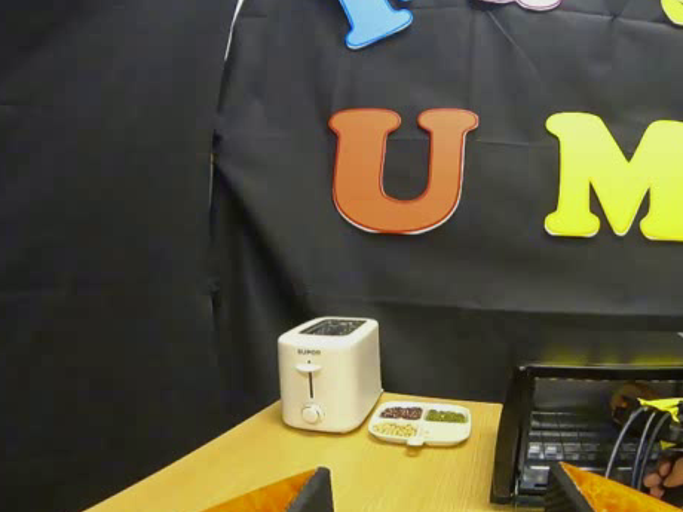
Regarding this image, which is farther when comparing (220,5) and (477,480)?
(220,5)

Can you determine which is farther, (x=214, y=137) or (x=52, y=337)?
(x=214, y=137)

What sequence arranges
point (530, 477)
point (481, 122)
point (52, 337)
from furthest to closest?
point (481, 122) → point (52, 337) → point (530, 477)

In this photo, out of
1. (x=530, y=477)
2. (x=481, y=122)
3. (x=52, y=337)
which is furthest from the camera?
(x=481, y=122)

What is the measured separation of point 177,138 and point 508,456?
0.846 meters

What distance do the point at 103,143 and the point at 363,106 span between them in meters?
0.546

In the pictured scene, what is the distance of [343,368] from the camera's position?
626 millimetres

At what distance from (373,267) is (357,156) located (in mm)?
265

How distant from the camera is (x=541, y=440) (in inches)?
19.50

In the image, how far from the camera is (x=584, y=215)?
850 mm

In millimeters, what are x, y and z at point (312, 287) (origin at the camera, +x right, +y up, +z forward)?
(-62, -73, 988)

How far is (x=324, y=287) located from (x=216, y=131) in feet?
1.530

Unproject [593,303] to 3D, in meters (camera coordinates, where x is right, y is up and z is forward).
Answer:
(0.494, -0.107, 0.838)

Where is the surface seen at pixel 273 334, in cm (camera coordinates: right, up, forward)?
(-15.2, -19.2, 102.1)

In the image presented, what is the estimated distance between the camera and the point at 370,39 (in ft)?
3.218

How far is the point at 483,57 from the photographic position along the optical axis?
0.914m

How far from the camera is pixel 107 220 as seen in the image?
0.777 m

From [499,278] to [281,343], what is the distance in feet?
1.535

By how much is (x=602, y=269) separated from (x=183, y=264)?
839 mm

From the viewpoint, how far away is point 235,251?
1.025 m

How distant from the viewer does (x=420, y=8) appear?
951 millimetres

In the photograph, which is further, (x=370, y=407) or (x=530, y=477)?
(x=370, y=407)

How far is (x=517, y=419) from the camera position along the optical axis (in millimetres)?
409
